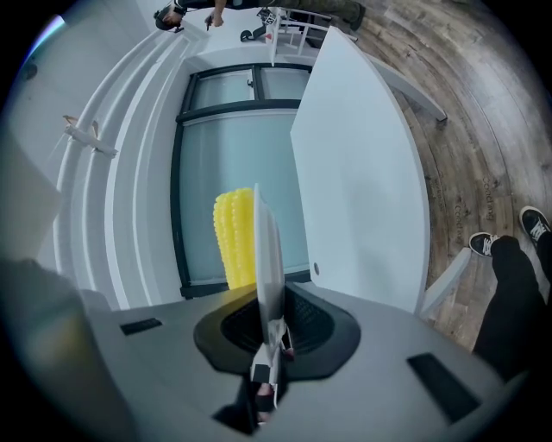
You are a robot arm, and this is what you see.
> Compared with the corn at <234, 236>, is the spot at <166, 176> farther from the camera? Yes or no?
yes
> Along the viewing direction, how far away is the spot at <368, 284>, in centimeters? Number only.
25.8
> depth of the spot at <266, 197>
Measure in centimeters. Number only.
105.2
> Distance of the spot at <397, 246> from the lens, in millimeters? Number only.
181
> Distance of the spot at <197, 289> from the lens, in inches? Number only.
33.7
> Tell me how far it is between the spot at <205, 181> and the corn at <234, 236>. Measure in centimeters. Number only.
112.6
